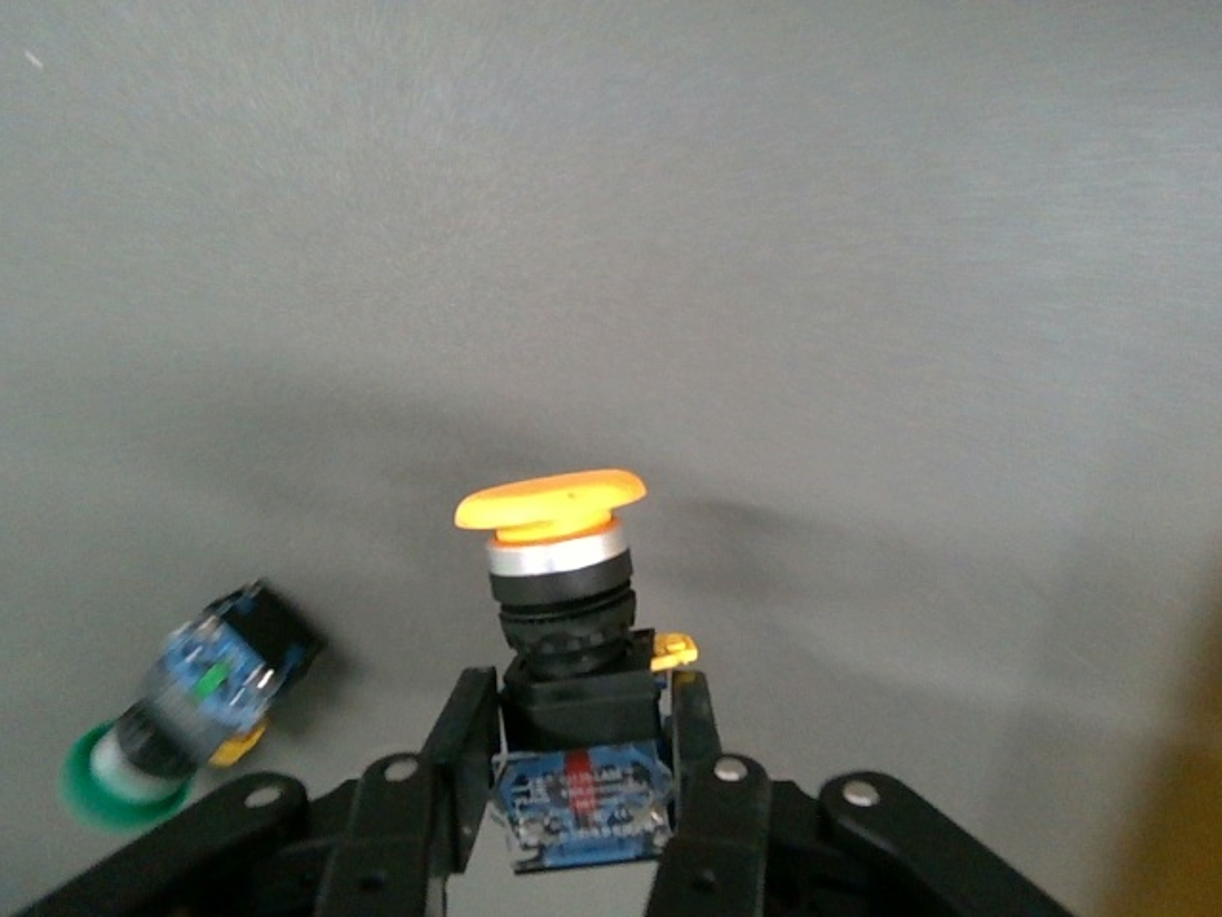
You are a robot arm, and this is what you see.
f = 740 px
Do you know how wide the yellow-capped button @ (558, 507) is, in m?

Around 0.012 meters, I'd say.

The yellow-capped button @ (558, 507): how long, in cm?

Looks like 3.8 centimeters.

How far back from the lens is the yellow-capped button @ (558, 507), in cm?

Around 14.1 centimeters.

